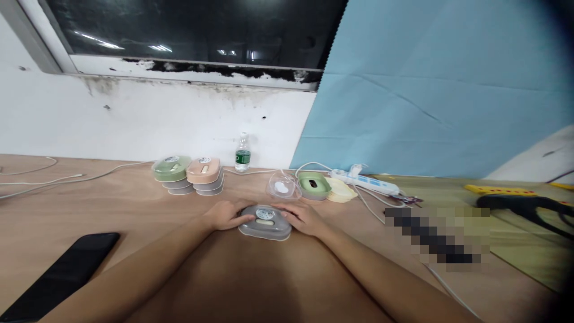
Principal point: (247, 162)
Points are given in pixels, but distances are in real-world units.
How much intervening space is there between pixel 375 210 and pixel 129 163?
3.249ft

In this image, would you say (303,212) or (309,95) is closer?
(303,212)

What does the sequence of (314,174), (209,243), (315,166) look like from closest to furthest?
1. (209,243)
2. (314,174)
3. (315,166)

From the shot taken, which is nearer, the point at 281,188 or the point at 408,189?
the point at 281,188

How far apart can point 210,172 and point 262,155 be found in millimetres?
290

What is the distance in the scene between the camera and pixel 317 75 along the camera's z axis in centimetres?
46.8

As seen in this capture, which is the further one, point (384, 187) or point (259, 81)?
point (384, 187)

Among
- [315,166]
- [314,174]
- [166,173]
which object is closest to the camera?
[166,173]

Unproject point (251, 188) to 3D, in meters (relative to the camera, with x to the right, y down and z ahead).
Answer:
(0.013, 0.128, 0.527)

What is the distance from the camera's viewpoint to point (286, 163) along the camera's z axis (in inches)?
26.19

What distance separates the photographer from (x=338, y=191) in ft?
1.612

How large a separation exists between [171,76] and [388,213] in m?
0.928

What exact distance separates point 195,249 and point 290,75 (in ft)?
2.287

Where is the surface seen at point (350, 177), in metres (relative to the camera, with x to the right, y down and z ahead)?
(0.430, 0.083, 0.594)

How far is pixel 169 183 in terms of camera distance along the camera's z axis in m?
0.442

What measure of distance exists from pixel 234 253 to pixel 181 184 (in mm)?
283

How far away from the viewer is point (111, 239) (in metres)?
0.327

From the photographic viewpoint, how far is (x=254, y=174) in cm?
60.9

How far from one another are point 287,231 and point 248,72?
2.058 ft

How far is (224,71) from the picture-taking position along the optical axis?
0.469 metres

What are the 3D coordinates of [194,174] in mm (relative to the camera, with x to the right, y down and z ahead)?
(-154, 46, 409)

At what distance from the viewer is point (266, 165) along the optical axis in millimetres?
671

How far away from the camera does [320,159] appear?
656mm
